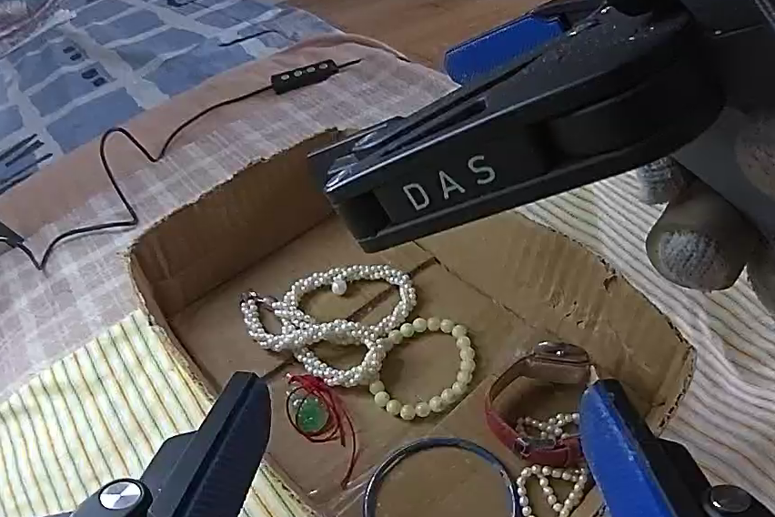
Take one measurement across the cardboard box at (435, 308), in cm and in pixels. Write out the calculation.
Real size ≈ 18.3 cm
Edges: (276, 475), (523, 217)
Size in pixels = √((523 - 276)² + (475 - 217)²) = 357 px
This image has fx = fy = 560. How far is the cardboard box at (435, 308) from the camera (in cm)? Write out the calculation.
Distance = focal length · real size / size in pixels = 560 · 18.3 / 357 = 28.7 cm
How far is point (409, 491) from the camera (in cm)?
23.8
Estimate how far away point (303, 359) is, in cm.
28.8
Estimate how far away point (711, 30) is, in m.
0.078
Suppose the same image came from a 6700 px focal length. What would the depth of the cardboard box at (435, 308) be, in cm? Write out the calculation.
Distance = focal length · real size / size in pixels = 6700 · 18.3 / 357 = 343.4 cm
